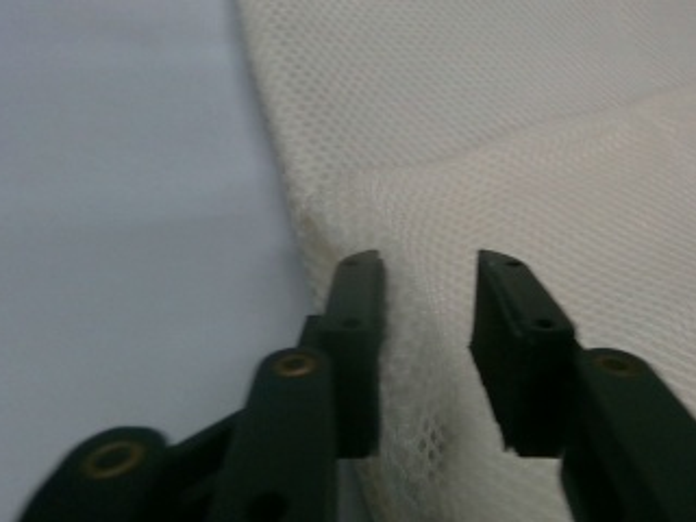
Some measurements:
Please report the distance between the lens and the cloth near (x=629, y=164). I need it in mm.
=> Approx. 197 mm
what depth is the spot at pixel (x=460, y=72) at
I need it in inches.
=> Approx. 7.5 in
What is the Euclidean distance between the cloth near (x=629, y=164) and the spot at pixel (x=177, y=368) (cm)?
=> Approx. 19.5 cm
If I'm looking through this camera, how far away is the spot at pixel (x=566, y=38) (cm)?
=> Approx. 21.4 cm
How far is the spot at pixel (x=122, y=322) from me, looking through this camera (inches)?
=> Approx. 5.2 in
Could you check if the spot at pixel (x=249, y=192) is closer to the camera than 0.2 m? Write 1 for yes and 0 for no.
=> 1
